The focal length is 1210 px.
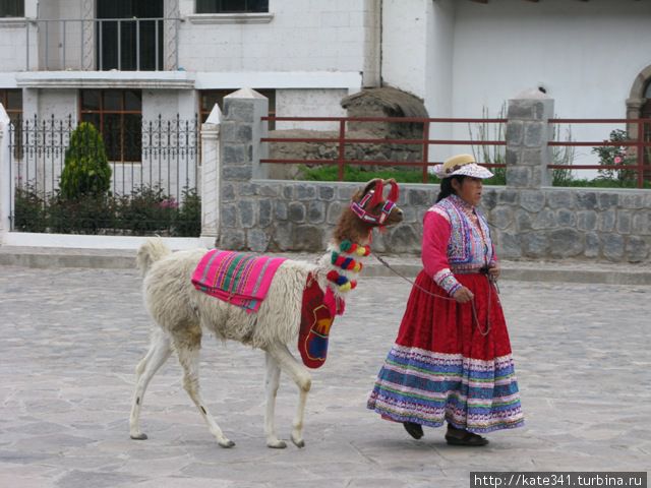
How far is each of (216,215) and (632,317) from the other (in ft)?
23.0

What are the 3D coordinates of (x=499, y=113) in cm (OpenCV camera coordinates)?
(342, -256, 2370)

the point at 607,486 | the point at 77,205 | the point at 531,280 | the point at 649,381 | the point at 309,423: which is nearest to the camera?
the point at 607,486

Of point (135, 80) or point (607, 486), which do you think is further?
point (135, 80)

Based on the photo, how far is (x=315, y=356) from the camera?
662cm

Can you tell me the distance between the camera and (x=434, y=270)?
21.6 ft

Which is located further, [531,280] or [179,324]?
[531,280]

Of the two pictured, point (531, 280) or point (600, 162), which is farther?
point (600, 162)

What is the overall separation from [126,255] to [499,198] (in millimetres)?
5193

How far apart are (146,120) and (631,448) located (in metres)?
19.3

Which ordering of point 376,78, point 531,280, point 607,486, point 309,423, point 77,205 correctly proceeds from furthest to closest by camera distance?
point 376,78, point 77,205, point 531,280, point 309,423, point 607,486

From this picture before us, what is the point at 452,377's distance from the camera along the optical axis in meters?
6.61

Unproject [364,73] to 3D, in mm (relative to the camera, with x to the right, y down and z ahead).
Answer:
(763, -3319, 23547)

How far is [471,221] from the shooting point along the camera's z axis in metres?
6.84

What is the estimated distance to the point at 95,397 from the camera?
8.01 m

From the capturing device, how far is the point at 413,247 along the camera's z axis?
54.0 feet

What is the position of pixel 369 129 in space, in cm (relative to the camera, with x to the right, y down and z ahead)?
(75, -194, 2055)

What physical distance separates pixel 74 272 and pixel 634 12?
41.5ft

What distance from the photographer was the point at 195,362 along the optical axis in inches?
266

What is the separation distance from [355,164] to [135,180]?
882 centimetres

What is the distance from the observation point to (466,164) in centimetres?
681

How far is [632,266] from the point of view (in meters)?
15.6

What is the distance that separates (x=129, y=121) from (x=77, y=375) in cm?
1693
